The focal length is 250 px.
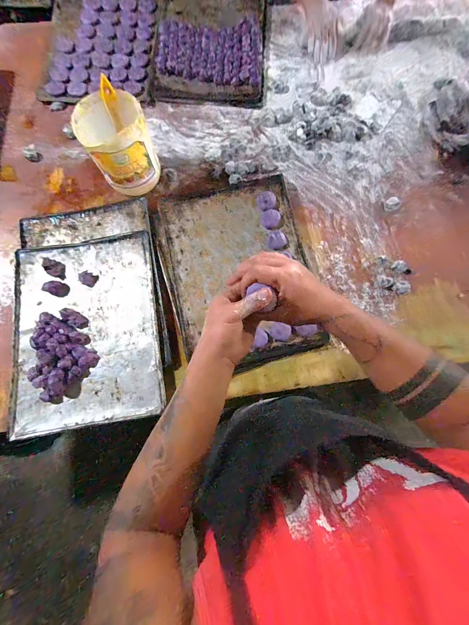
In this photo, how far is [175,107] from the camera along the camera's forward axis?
0.75m

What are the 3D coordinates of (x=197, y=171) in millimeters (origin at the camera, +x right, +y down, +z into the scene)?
(-104, -399, 712)

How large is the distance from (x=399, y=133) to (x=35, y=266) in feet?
3.47

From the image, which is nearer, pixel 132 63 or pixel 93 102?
pixel 93 102

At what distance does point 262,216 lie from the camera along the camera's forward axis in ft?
2.10

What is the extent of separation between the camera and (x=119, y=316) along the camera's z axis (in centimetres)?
61.0

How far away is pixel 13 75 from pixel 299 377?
122.3cm

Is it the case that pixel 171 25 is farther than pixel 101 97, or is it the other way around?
pixel 171 25

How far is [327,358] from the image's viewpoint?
1.974 feet

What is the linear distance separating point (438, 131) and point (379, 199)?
291mm

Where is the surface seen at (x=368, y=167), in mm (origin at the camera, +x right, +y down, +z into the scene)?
(386, -415, 724)

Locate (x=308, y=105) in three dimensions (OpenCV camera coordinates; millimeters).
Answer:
(216, -610, 742)

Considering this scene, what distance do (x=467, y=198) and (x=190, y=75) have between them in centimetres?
87.4

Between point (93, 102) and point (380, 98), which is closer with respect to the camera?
point (93, 102)

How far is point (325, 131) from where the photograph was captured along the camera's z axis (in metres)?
0.71

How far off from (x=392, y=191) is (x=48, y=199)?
957 millimetres

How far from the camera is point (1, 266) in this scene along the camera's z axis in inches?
24.69

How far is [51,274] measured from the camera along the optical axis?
614 millimetres

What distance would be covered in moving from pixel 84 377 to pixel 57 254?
31.3 cm

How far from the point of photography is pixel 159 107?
0.75 m

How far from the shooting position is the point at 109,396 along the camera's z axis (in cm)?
56.6
